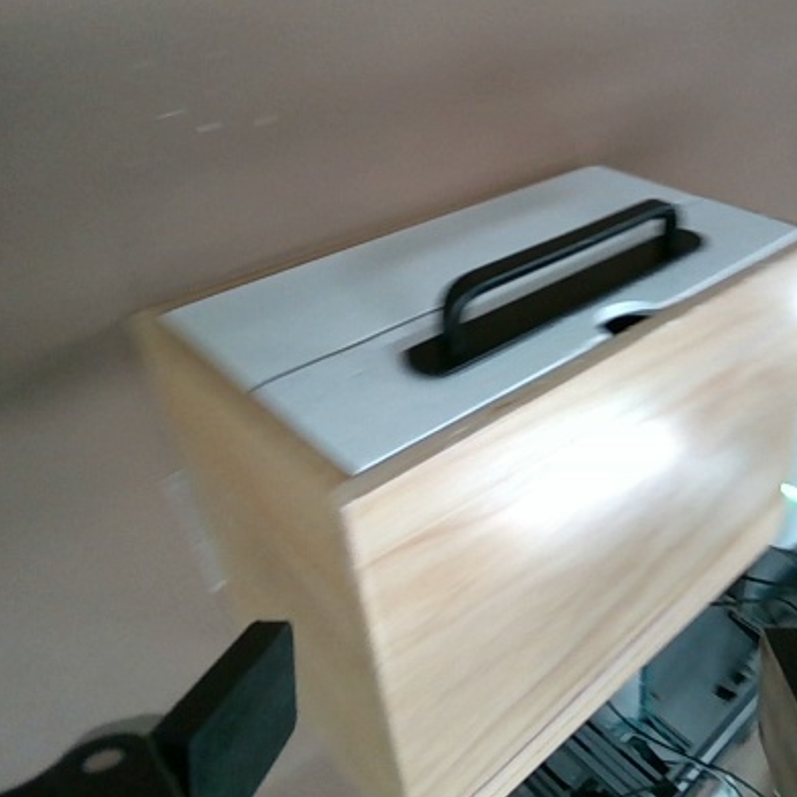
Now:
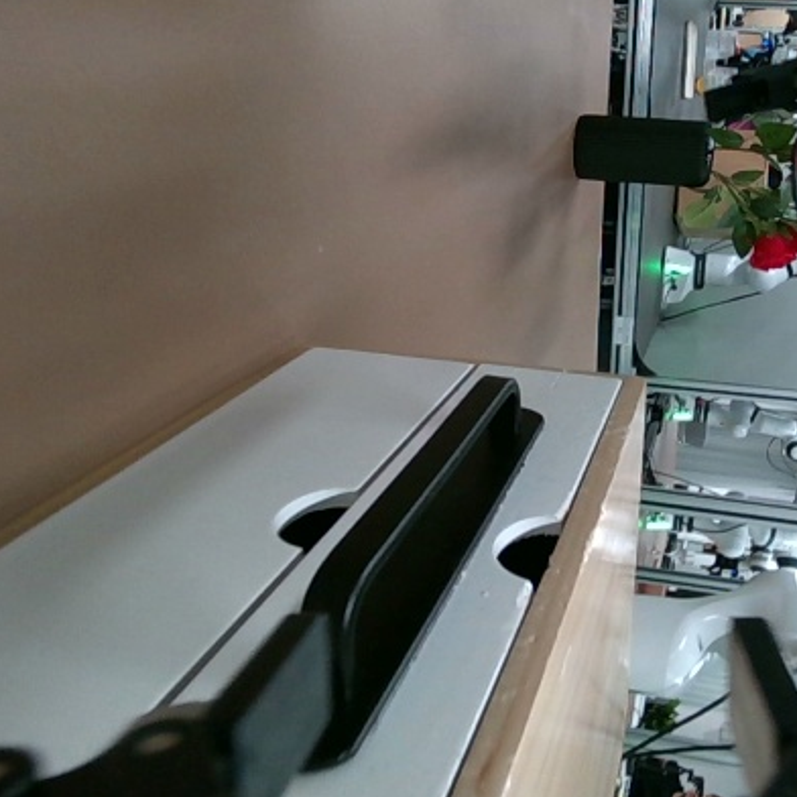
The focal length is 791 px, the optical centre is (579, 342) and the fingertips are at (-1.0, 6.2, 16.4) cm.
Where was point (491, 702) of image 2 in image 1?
[531, 381]
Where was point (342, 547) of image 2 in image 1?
[468, 274]
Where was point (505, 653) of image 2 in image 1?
[559, 363]
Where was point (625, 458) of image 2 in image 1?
[757, 287]
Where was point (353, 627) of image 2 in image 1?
[461, 319]
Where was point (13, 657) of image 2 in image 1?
[331, 293]
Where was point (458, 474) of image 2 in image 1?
[606, 265]
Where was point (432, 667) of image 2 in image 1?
[512, 357]
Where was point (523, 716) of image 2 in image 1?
[540, 392]
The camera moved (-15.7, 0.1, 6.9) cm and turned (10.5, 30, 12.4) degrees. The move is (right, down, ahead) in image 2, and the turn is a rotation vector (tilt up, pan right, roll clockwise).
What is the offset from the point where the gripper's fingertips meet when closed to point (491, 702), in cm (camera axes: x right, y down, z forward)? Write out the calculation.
Match in image 1: (531, 381)
Lens distortion: small
Without the rotation = (531, 381) rotated by (-10.5, -30, -12.4) degrees = (80, 619)
Parallax in x = 80 - 491 = -411 px
Pixels from centre = 80 - 579 = -499 px
Depth = (focal length · move right - pixels from centre · move ahead) / parallax = (791 · (-15.7) - (-499) · 6.9) / (-411) = (-12418.7 - (-3443.1)) / (-411) = -8975.6 / (-411) = 21.8 cm
Right of the camera = (x - centre x) · depth / focal length = (491 - 579) · 21.8 / 791 = -2.4 cm
Down from the camera = (y - centre y) · depth / focal length = (702 - 342) · 21.8 / 791 = 9.9 cm
Offset = (right, down, depth) - fingertips = (-2.4, 9.9, 21.8) - (-1.0, 6.2, 16.4) = (-1.4, 3.7, 5.4) cm
Would closing now pinch that exact spot? no
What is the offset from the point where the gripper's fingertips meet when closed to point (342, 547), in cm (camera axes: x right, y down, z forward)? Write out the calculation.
Match in image 1: (468, 274)
Lens distortion: small
Without the rotation = (468, 274) rotated by (-10.5, -30, -12.4) degrees = (-37, 510)
Parallax in x = -37 - 342 = -379 px
Pixels from centre = -37 - 579 = -616 px
Depth = (focal length · move right - pixels from centre · move ahead) / parallax = (791 · (-15.7) - (-616) · 6.9) / (-379) = (-12418.7 - (-4250.4)) / (-379) = -8168.3 / (-379) = 21.6 cm
Right of the camera = (x - centre x) · depth / focal length = (342 - 579) · 21.6 / 791 = -6.5 cm
Down from the camera = (y - centre y) · depth / focal length = (547 - 342) · 21.6 / 791 = 5.6 cm
Offset = (right, down, depth) - fingertips = (-6.5, 5.6, 21.6) - (-1.0, 6.2, 16.4) = (-5.5, -0.6, 5.2) cm
Would closing now pinch that exact spot? no
